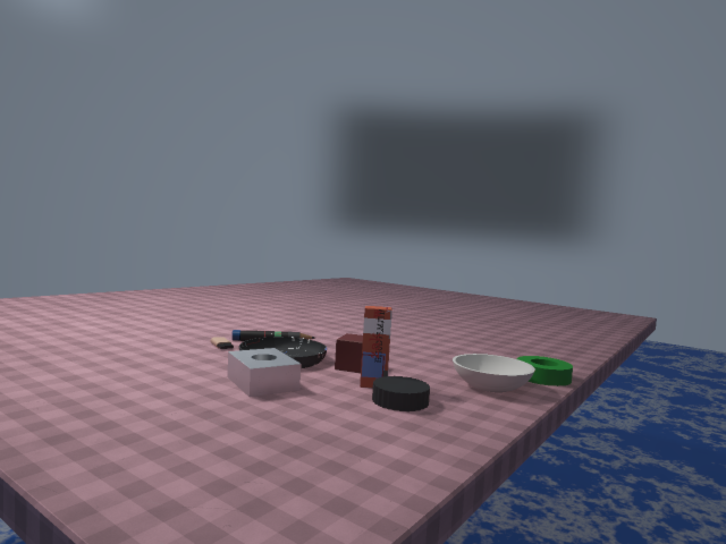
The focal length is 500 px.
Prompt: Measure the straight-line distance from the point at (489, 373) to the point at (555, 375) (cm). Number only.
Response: 10.9

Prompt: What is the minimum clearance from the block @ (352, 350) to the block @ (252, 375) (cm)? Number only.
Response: 6.9

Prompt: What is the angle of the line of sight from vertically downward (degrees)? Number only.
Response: 85

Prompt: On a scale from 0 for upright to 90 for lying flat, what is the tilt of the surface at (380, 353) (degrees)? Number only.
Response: 0

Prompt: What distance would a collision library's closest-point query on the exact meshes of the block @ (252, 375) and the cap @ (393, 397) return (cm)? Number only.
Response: 7.3

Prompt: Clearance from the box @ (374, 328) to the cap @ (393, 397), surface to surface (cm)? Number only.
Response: 0.9

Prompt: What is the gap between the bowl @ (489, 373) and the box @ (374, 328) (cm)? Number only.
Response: 7.3

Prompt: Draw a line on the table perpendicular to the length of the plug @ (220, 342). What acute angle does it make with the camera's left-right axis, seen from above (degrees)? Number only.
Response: 32

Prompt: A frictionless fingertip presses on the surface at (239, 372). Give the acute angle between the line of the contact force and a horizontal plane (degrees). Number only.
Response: 0

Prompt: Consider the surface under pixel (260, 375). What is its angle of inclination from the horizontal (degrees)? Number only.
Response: 90

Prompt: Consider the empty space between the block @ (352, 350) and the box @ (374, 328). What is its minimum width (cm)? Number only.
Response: 3.6

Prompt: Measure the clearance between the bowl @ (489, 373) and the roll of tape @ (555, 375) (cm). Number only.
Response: 1.6

